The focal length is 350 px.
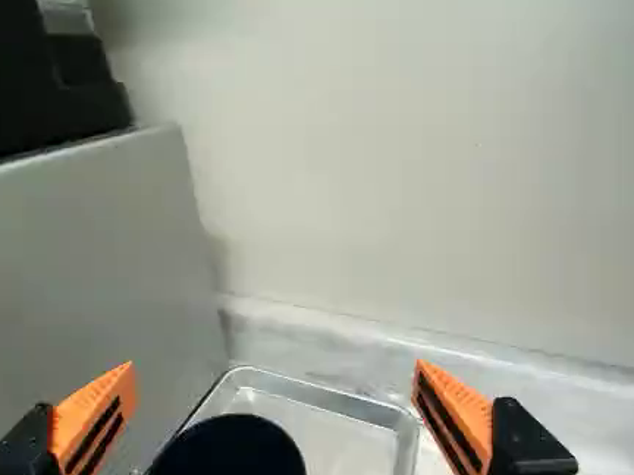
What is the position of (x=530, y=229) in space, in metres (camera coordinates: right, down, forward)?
(0.182, -0.004, 0.333)

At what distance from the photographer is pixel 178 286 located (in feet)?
1.077

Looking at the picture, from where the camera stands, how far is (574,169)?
30.9 centimetres

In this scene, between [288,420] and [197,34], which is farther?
[288,420]

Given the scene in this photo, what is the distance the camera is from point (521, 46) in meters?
0.293

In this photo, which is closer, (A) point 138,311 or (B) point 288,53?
(A) point 138,311

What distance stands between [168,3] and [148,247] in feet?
0.790

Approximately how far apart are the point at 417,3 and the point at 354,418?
0.395 meters

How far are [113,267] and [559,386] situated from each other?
16.44 inches

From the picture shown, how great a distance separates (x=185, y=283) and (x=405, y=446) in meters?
0.279

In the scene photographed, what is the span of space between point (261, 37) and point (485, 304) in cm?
33.1

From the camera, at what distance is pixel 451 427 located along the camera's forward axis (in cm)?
14.0

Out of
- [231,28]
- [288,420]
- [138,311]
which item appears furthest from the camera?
[288,420]

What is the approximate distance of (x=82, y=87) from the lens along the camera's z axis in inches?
10.49

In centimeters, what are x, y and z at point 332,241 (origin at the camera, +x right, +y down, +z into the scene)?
(1.6, 0.6, 39.7)

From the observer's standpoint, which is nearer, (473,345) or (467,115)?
(467,115)

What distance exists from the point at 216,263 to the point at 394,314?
236mm

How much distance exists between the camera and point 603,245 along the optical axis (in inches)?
12.63

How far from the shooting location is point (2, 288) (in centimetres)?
18.0

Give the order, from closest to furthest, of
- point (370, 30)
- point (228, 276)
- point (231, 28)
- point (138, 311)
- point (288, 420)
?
point (138, 311)
point (370, 30)
point (231, 28)
point (288, 420)
point (228, 276)

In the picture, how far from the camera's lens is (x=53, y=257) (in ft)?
0.686

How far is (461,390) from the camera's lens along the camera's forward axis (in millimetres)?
148

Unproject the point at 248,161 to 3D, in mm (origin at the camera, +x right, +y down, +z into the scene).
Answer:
(-76, -81, 393)
